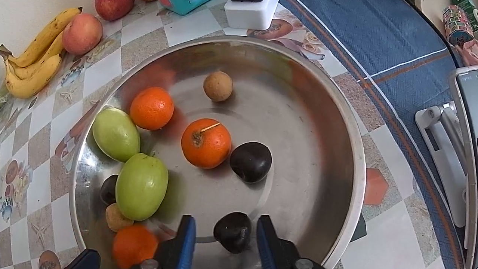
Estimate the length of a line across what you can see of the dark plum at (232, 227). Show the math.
True span ≈ 2.7 cm
Opposite edges: (232, 212), (232, 253)
Span in the image = 253 - 212 = 41 px
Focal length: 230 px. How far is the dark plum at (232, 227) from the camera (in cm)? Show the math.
Depth = focal length · true span / span in the image = 230 · 2.7 / 41 = 15.1 cm
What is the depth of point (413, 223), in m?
0.128
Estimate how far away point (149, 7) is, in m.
0.304
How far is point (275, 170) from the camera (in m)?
0.170
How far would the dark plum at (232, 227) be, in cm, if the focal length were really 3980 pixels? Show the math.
Depth = focal length · true span / span in the image = 3980 · 2.7 / 41 = 262.1 cm
